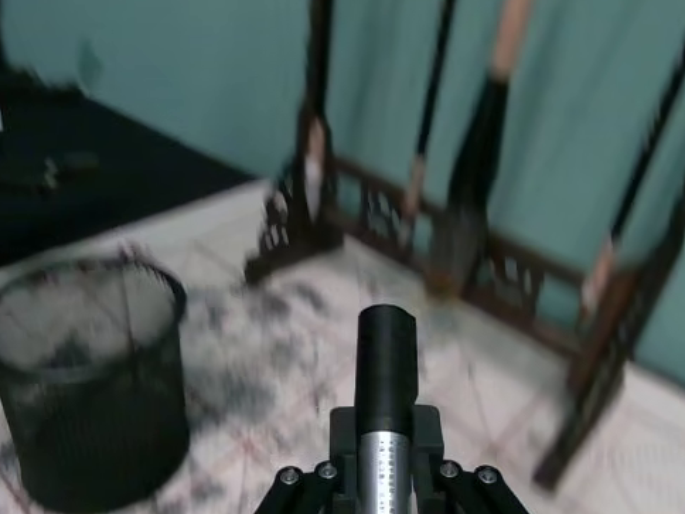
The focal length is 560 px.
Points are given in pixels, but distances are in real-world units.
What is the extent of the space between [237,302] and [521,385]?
0.695 ft

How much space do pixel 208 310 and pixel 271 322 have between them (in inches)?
1.85

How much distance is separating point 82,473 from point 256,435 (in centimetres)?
9.5

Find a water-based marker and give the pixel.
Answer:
(385,391)

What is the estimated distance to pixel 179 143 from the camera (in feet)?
2.21

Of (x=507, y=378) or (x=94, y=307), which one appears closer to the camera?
(x=94, y=307)

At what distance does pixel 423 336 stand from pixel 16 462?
0.848 ft

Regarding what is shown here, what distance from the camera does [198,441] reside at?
314 mm

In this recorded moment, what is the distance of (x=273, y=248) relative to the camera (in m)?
0.44

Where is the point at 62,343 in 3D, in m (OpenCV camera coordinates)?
(-0.146, 0.045, 0.294)

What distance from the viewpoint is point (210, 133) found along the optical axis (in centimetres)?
65.6

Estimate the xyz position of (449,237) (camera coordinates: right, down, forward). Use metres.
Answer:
(0.061, -0.011, 0.317)

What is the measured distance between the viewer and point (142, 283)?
0.29 meters

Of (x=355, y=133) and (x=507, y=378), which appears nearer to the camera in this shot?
(x=507, y=378)

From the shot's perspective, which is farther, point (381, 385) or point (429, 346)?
point (429, 346)

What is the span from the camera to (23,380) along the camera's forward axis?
21.9 centimetres

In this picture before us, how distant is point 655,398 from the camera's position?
1.215 ft

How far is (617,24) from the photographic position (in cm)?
35.0
